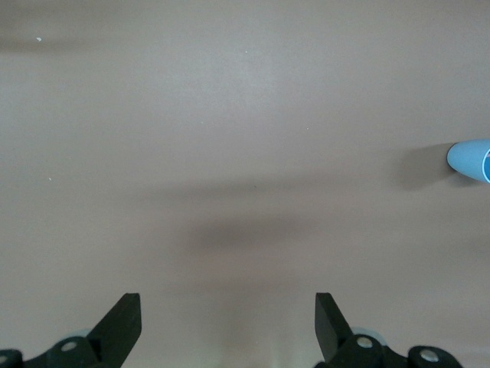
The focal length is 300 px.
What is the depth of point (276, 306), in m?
0.647
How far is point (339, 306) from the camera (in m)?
0.648
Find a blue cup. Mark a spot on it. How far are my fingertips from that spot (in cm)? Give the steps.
Where the fingertips would meet: pixel (228, 299), depth ≈ 16.4 cm
Blue cup: pixel (468, 157), depth ≈ 50.8 cm
Ahead = object depth − fingertip depth = 50.8 − 16.4 = 34.4 cm
Right of the fingertips ≈ 39.3 cm
Down from the fingertips ≈ -11.4 cm
Total distance = √(ahead² + right² + down²) = √(34.4² + 39.3² + (-11.4)²) = 53.5 cm
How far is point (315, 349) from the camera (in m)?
0.680
